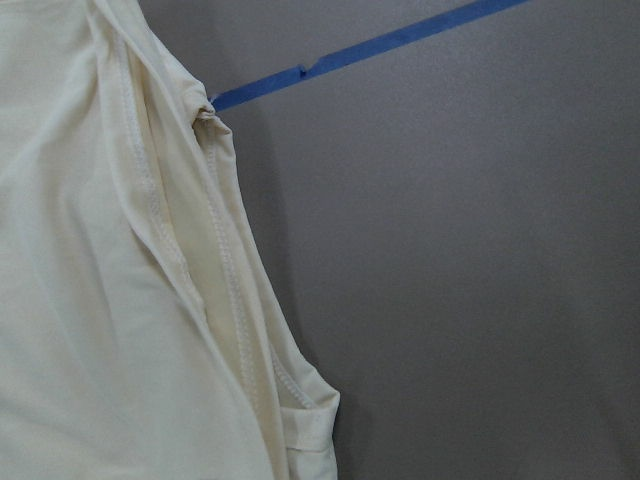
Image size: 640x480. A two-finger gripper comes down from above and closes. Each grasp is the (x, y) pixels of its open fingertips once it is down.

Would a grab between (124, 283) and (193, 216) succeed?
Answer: Yes

